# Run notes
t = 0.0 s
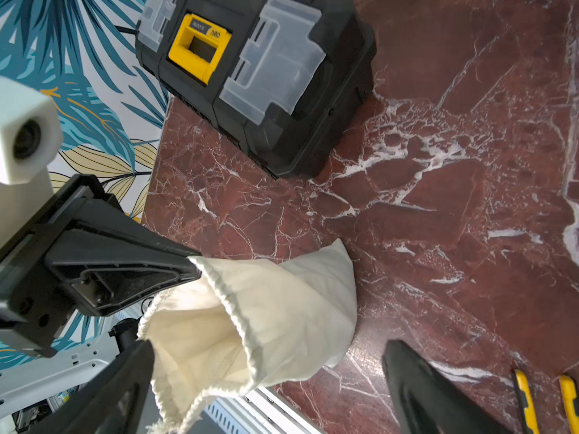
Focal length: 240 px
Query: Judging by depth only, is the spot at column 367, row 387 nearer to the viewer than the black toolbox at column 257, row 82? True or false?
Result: False.
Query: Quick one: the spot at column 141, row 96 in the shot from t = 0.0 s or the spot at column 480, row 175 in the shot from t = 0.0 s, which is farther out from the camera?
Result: spot at column 141, row 96 in the shot from t = 0.0 s
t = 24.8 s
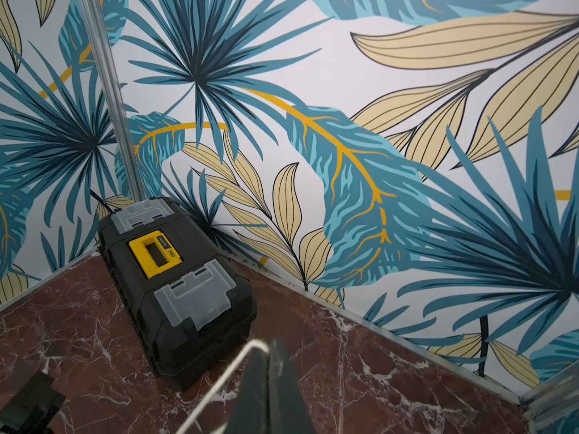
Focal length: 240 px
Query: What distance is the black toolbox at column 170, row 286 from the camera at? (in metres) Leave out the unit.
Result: 0.441
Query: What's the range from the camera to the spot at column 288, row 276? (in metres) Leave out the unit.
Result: 0.742
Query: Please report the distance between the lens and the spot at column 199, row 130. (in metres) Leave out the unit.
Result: 0.621
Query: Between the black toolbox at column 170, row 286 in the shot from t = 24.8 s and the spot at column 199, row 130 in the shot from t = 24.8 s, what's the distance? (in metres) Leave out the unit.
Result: 0.381
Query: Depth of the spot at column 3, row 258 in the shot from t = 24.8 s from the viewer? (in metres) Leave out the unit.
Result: 0.549
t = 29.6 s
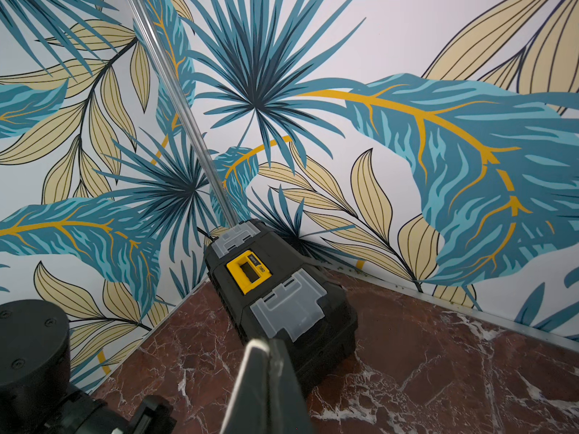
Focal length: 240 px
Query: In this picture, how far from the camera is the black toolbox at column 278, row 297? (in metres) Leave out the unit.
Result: 0.474
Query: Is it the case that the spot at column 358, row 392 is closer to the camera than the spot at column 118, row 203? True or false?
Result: True.
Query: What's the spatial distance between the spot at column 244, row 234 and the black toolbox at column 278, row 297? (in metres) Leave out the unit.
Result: 0.247
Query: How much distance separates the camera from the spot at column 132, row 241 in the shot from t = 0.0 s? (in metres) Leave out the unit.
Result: 0.146
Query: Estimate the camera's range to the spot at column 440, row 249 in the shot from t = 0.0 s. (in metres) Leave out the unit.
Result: 0.362
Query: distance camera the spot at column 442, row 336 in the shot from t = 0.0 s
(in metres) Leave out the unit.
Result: 0.354
